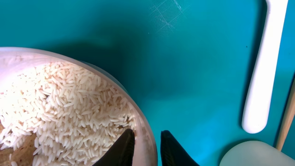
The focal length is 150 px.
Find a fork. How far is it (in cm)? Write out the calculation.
Position in the image: (262, 69)
Edges: (255, 64), (275, 68)
Apparent span = √((275 - 255)² + (68 - 64)²) = 20 px
Real span ≈ 1.5 cm
Depth = focal length · real span / apparent span = 150 · 1.5 / 20 = 11.2 cm
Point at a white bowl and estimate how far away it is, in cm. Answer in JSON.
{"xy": [106, 75], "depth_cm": 10.7}
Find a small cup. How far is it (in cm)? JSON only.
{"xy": [249, 154], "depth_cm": 12.8}
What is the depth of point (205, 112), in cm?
13.0
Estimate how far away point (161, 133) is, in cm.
8.7
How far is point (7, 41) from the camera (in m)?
0.103
